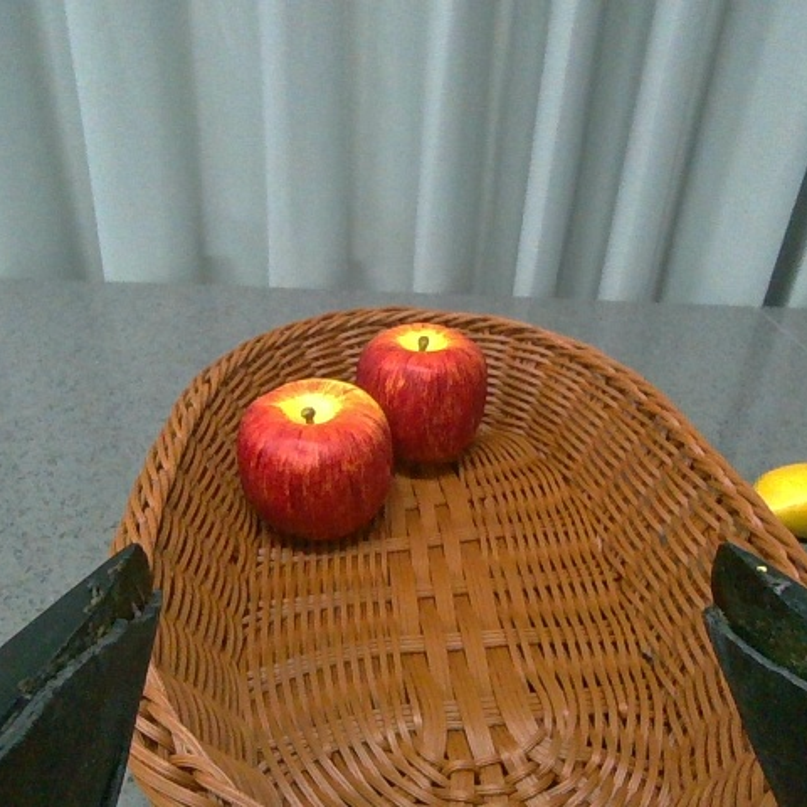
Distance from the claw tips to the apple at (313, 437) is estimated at 18 centimeters.
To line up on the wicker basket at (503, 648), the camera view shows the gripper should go down.
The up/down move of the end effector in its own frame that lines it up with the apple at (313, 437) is 8 centimeters down.
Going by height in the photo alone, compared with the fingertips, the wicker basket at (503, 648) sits lower.
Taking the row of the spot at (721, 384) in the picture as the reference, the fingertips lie below it.
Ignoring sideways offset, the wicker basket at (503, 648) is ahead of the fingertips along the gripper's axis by 10 centimeters.
